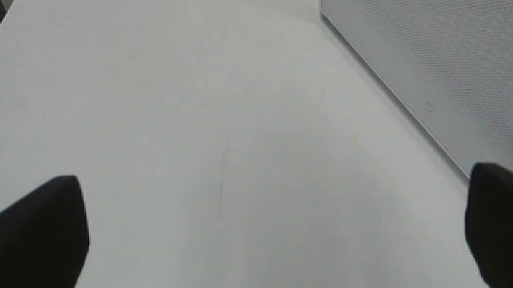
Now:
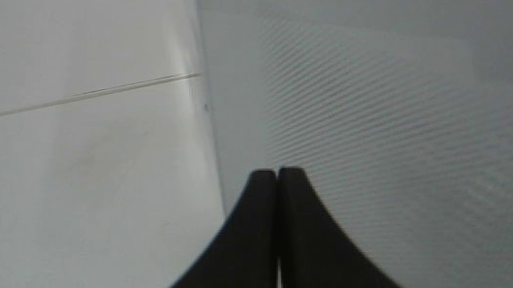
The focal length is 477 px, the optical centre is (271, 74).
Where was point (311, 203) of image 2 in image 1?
on the gripper
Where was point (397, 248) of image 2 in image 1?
out of view
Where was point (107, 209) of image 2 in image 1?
out of view
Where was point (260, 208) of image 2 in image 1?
on the gripper
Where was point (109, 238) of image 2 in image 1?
out of view
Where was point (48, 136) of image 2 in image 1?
out of view
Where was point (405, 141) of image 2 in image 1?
out of view
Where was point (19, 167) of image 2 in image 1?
out of view
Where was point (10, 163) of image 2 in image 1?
out of view
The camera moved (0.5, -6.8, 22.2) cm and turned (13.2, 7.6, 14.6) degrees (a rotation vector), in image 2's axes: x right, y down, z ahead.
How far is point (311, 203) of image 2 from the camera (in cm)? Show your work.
Match in image 1: it moves with the camera, so can't triangulate
Estimated depth ≈ 9.6 cm
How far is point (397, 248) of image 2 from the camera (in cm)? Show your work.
Match in image 1: out of view, so can't triangulate
Estimated depth ≈ 17.9 cm
